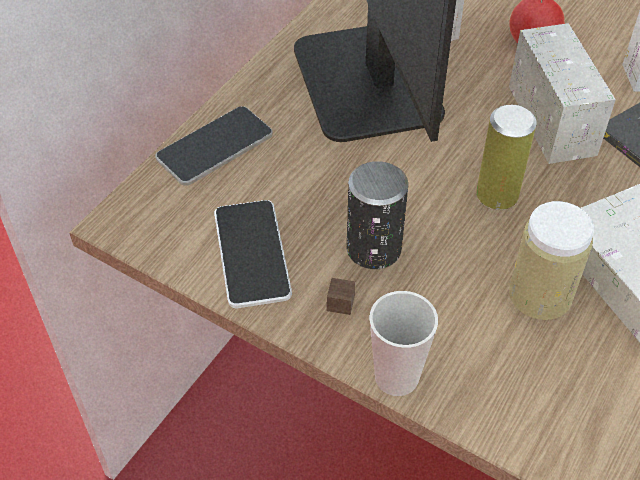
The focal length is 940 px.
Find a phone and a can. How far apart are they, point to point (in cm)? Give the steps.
Phone: at (252, 254), depth ~ 111.1 cm
Can: at (376, 214), depth ~ 102.5 cm
Gap across the image ~ 14.9 cm
Depth gap = 111.1 - 102.5 = 8.6 cm
Straight-line distance = sqrt(gap across the image**2 + depth gap**2) = sqrt(14.9**2 + 8.6**2) = 17.2 cm
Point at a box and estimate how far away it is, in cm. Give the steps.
Location: (561, 92)
Opposite edges: (529, 29), (594, 155)
Apparent span = sqrt((594 - 529)**2 + (155 - 29)**2) = 142 px
Real span ~ 18.6 cm
Depth = focal length * real span / apparent span = 940 * 18.6 / 142 = 123.1 cm
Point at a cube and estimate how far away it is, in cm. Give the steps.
Location: (340, 296)
Opposite edges: (338, 312), (343, 280)
Apparent span = sqrt((343 - 338)**2 + (312 - 280)**2) = 32 px
Real span ~ 3.7 cm
Depth = focal length * real span / apparent span = 940 * 3.7 / 32 = 108.7 cm
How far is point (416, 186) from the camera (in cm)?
119.1
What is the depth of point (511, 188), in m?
1.132
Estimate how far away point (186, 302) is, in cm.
109.5
